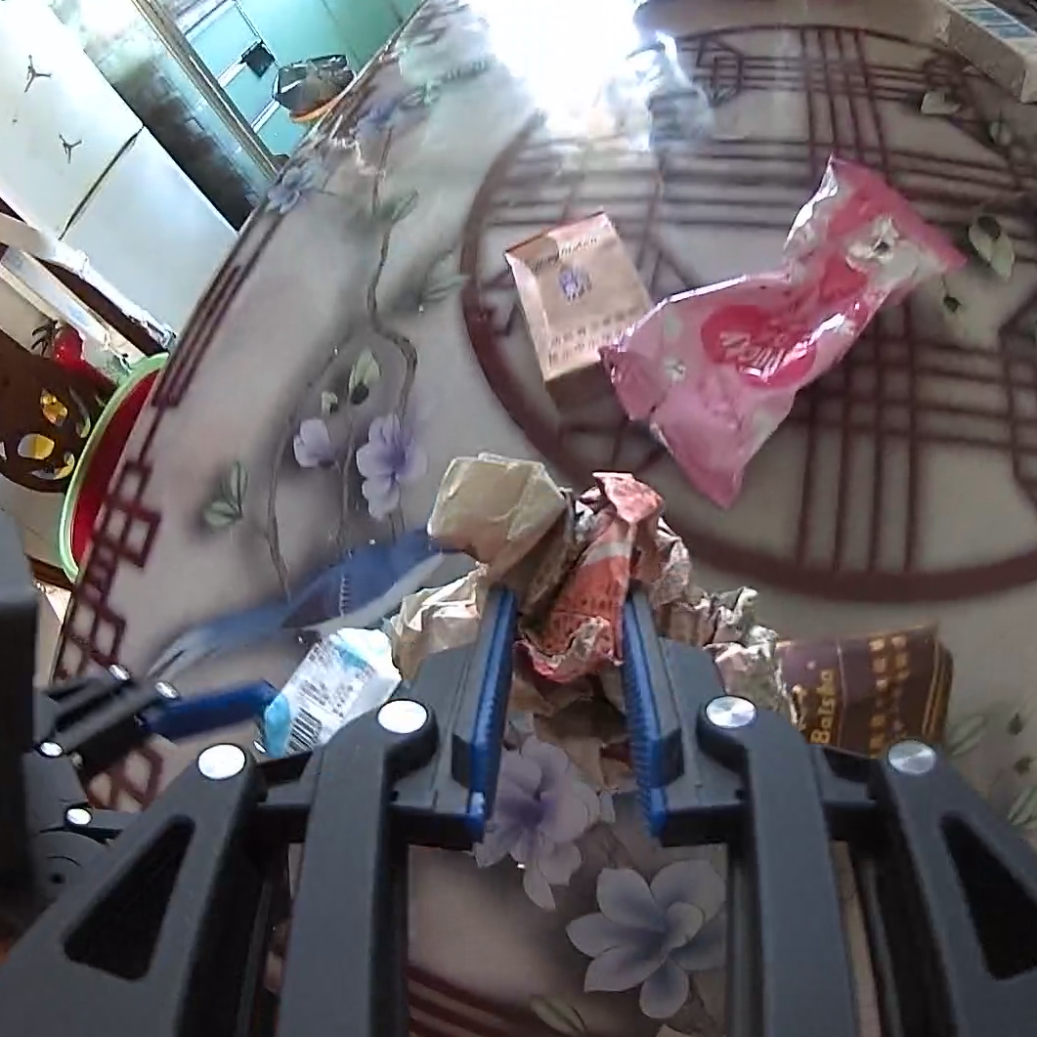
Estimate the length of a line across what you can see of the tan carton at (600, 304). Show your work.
Real size ≈ 5.4 cm
Opposite edges: (528, 327), (646, 291)
Size in the image = √((646 - 528)² + (327 - 291)²) = 123 px
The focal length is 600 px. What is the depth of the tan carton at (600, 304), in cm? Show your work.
Distance from the camera = focal length · real size / size in the image = 600 · 5.4 / 123 = 26.3 cm
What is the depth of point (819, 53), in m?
0.341
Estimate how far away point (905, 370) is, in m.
0.227
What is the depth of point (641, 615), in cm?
10.9
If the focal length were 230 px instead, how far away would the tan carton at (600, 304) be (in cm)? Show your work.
Distance from the camera = focal length · real size / size in the image = 230 · 5.4 / 123 = 10.1 cm
